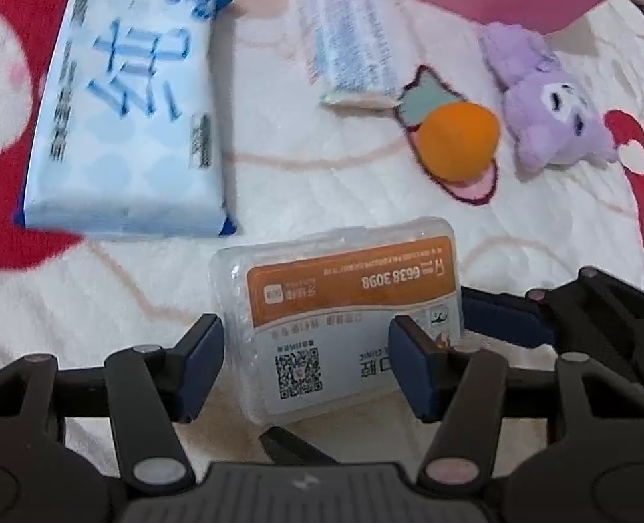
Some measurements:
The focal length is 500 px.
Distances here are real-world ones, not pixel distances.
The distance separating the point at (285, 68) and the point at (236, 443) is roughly 6.6 inches.
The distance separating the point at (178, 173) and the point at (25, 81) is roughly 3.1 inches.
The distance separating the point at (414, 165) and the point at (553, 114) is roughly 3.9 inches.
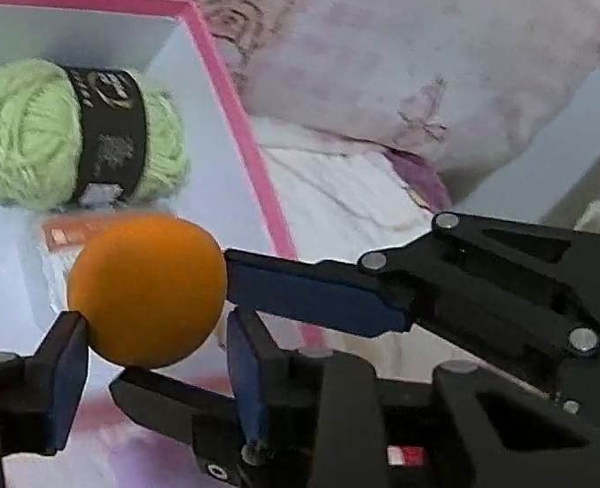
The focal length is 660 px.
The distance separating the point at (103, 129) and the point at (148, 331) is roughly 7.9 inches.
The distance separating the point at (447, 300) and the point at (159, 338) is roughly 3.0 inches.
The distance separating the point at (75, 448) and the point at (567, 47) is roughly 19.9 inches.
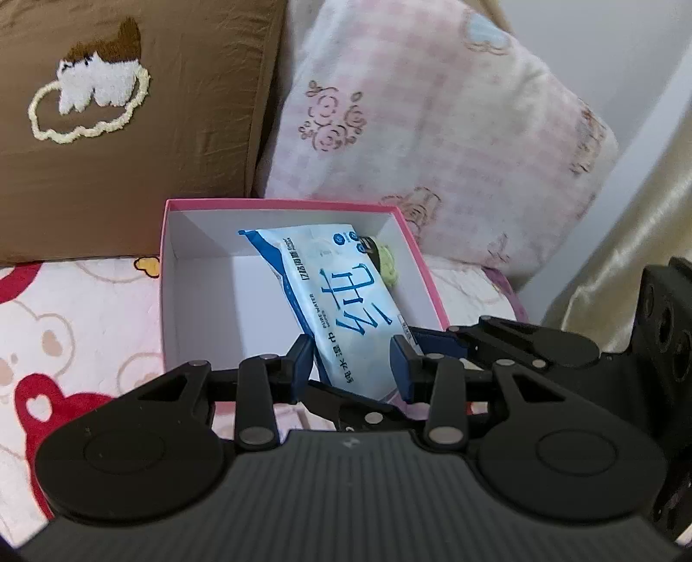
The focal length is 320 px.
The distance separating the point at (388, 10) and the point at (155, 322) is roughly 16.3 inches.
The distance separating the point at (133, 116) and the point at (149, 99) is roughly 0.9 inches.
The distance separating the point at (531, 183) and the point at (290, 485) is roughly 21.5 inches.
